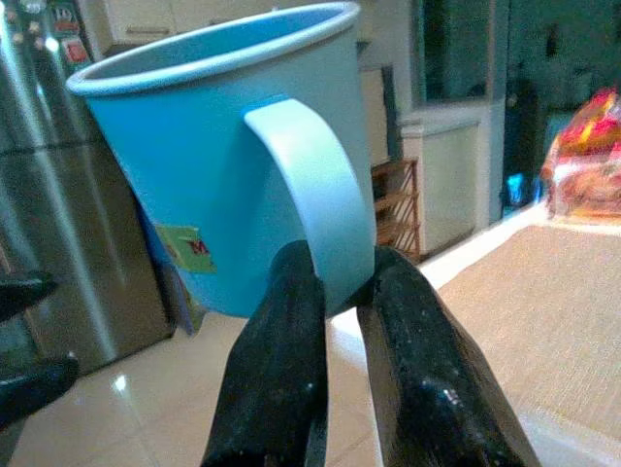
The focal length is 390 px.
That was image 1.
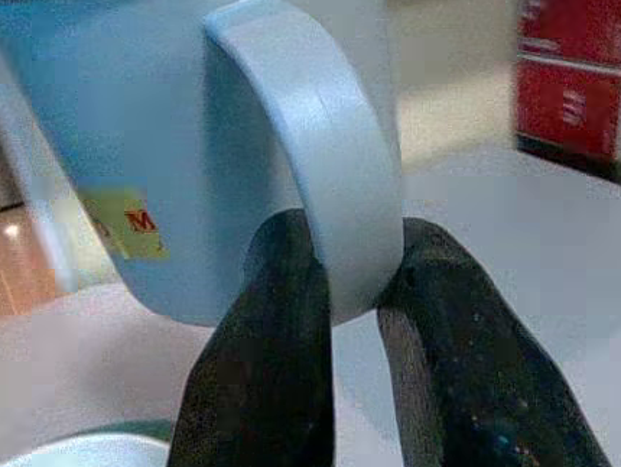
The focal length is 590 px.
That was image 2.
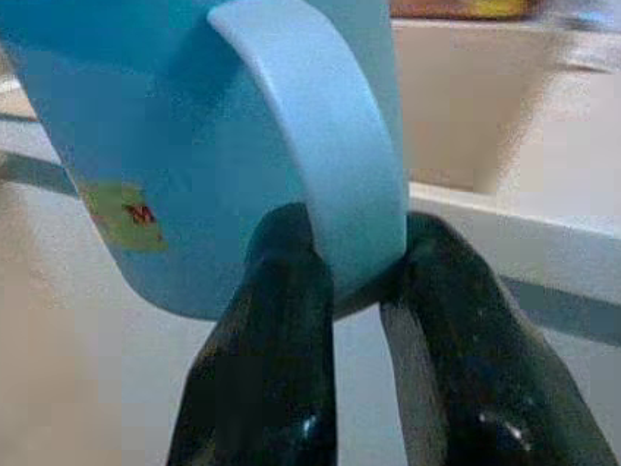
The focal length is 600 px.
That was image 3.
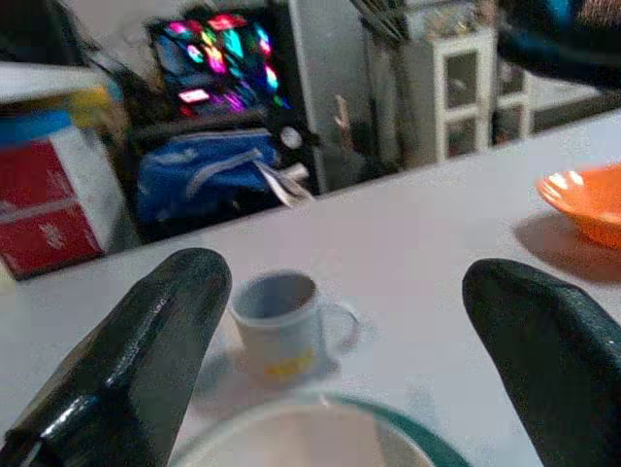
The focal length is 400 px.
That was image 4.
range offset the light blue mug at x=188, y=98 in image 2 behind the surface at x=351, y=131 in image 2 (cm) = 2.2
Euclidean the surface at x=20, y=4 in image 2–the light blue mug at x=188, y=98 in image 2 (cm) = 3.0
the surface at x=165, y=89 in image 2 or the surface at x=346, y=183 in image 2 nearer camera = surface at x=346, y=183 in image 2
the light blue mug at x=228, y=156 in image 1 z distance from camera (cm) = 9.3
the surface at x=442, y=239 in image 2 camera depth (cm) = 8.5
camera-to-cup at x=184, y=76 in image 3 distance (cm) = 9.4
